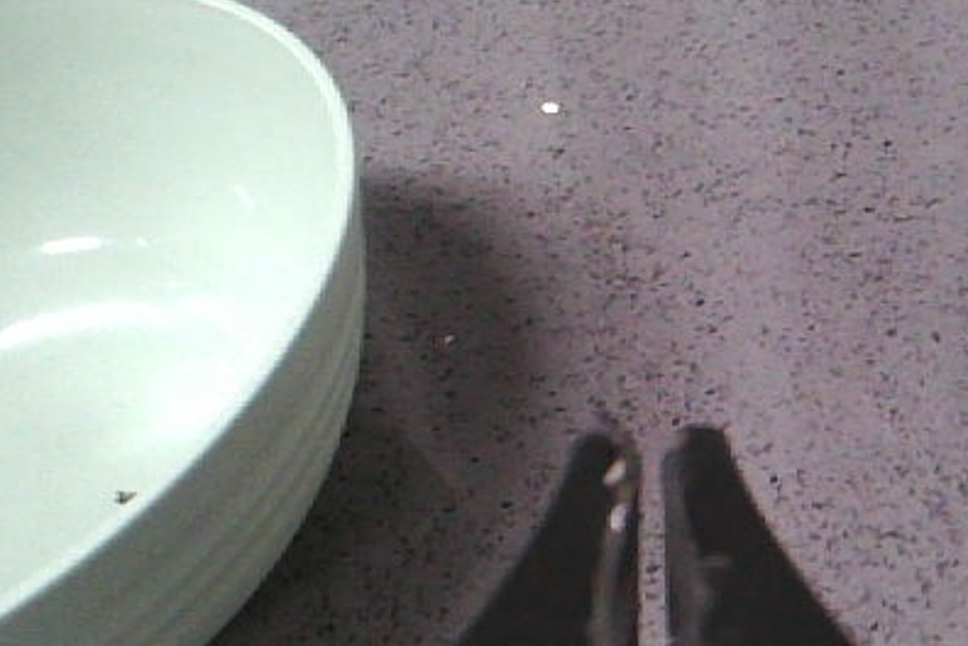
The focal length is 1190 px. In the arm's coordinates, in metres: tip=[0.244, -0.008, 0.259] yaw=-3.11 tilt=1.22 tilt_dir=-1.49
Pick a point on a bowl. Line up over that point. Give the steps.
Bowl: pixel (106, 275)
Spot straight below the gripper: below the image
Gap right in the image ≈ -0.160 m
Gap up in the image ≈ 0.169 m
Image right, in the arm's axes = (cos(yaw), sin(yaw)) = (cos(-3.11), sin(-3.11)) = (-1.000, -0.032)
Image up, in the arm's axes = (-sin(yaw), cos(yaw)) = (0.032, -1.000)
Move = gap right × image right + gap up × image up = -0.160 × (-1.000, -0.032) + 0.169 × (0.032, -1.000) = (0.165, -0.164) m
Goal = tip + move = (0.244, -0.008) + (0.165, -0.164) = (0.409, -0.172) m
Length of the move = √(0.165² + (-0.164)²) = 0.233 m
Lined up before the move (within 0.02 m)? 0.233 ≥ 0.02, so no
